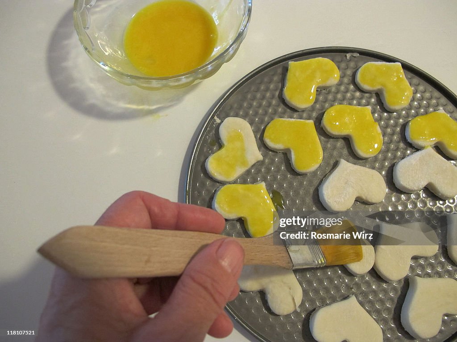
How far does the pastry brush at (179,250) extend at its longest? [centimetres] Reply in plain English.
17.5 centimetres, roughly.
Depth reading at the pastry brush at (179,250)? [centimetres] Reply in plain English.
Close to 25.4 centimetres.
